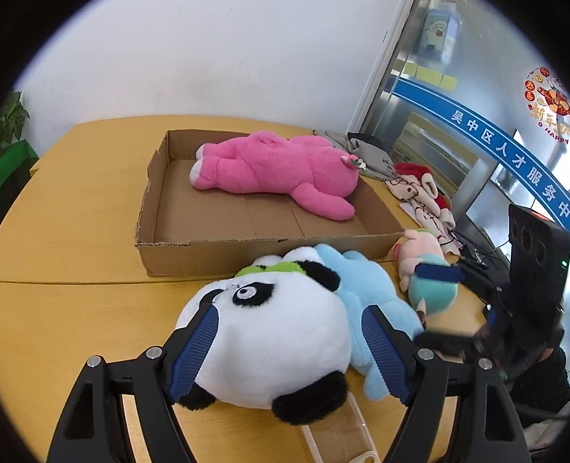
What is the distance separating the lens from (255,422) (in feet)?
0.586

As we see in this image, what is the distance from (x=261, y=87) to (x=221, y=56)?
216 mm

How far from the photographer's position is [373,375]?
0.179 metres

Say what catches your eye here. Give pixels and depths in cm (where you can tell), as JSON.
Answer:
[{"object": "light blue plush", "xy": [377, 292], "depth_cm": 24.4}, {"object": "shallow cardboard box", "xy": [151, 217], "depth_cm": 28.9}, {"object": "pink plush bear", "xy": [273, 169], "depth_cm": 40.9}, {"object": "panda plush", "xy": [273, 351], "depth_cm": 13.3}, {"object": "clear phone case", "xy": [336, 437]}]

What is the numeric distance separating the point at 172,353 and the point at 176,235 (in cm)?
28.1

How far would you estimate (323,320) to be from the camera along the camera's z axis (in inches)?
5.89

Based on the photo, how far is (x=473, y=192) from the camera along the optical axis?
2.004 ft

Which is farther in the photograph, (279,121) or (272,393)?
(279,121)

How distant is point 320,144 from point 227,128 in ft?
1.299

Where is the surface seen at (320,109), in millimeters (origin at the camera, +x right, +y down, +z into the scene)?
(158, -563, 936)

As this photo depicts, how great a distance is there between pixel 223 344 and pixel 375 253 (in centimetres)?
34.0

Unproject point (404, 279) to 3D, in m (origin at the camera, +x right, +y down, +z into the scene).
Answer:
(0.213, 0.085, 0.362)

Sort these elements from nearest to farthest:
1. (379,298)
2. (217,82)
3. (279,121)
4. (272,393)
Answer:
(272,393), (379,298), (217,82), (279,121)

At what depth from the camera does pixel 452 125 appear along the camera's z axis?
0.642 meters

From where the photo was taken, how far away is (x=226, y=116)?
835 millimetres

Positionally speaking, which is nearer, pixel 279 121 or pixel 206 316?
pixel 206 316

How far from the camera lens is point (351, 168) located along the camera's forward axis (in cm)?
45.6

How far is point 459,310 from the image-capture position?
39.1cm
